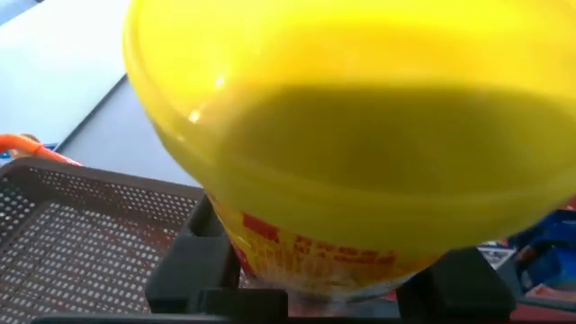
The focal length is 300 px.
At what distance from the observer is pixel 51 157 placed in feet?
1.502

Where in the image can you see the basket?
[71,235]
